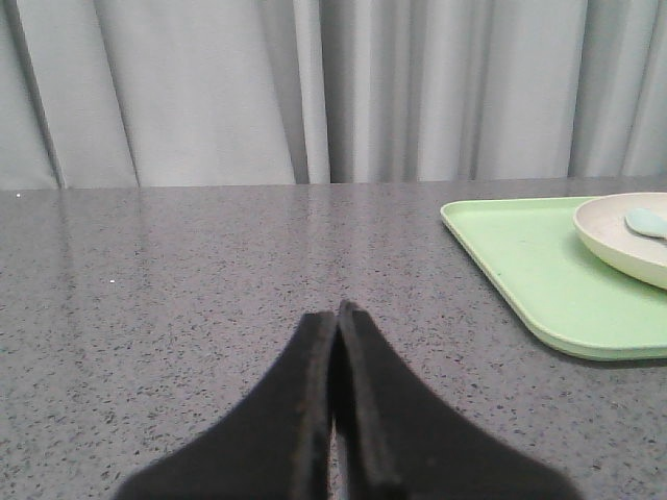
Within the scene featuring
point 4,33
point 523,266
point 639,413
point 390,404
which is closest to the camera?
point 390,404

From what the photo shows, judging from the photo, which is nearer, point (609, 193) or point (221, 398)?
point (221, 398)

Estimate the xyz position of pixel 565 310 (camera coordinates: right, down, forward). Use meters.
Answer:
(0.147, 0.054, 0.328)

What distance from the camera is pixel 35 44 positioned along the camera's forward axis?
570 mm

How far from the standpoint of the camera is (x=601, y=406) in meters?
0.245

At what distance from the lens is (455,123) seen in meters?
0.638

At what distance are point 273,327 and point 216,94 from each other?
1.246 feet

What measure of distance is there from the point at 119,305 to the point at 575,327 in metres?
0.293

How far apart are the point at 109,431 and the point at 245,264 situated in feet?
0.625

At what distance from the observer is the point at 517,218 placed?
19.76 inches

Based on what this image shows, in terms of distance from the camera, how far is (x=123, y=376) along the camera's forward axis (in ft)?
0.898

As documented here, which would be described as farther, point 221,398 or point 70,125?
point 70,125

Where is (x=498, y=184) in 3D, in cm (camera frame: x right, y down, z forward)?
(20.4, -5.2, 63.5)

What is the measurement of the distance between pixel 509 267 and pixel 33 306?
0.340 metres

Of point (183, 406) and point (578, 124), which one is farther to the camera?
point (578, 124)

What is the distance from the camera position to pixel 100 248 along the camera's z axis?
1.475ft

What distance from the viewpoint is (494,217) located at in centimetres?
50.7

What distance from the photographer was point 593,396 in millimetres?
251

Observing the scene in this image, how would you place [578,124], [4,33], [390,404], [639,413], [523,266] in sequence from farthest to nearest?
[578,124]
[4,33]
[523,266]
[639,413]
[390,404]

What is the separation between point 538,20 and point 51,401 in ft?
1.981

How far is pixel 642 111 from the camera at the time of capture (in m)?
0.638

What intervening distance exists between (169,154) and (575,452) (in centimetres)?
54.9

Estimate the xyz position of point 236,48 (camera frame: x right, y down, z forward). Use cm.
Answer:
(-11.3, -20.5, 59.0)
